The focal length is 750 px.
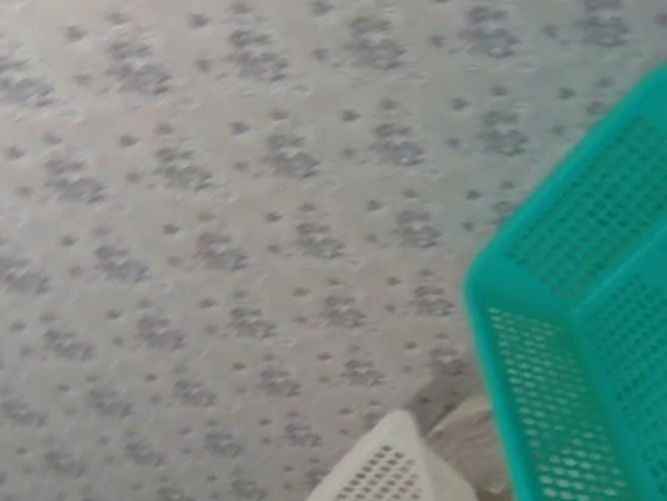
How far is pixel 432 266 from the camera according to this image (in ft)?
2.260

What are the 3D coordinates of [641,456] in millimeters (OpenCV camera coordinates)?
(230, 154, 527)

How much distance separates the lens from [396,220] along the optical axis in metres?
0.657

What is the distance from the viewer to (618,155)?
59.3 cm

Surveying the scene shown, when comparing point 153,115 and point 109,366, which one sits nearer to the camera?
point 153,115

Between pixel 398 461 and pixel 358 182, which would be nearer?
pixel 358 182

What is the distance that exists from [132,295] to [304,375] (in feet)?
0.614

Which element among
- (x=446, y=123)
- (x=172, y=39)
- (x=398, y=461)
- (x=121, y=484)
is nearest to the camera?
(x=172, y=39)

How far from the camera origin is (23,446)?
82.9 centimetres

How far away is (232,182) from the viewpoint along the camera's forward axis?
24.94 inches

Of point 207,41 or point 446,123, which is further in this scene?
point 446,123

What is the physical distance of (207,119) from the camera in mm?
599

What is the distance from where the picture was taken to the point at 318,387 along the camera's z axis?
78.2 centimetres

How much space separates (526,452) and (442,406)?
0.302 meters

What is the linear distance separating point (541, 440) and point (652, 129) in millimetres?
265

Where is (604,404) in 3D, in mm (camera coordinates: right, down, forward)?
(220, 125, 578)

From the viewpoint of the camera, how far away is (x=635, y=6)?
0.542 meters

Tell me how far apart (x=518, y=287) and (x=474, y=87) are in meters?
0.185

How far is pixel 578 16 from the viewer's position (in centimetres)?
54.6

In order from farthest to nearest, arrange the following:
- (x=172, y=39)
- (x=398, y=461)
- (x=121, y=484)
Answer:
(x=121, y=484), (x=398, y=461), (x=172, y=39)

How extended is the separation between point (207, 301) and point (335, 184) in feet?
0.565

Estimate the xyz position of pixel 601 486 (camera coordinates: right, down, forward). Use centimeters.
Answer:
(19.0, 16.8, 50.4)

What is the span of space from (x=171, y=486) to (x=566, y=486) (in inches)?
20.89
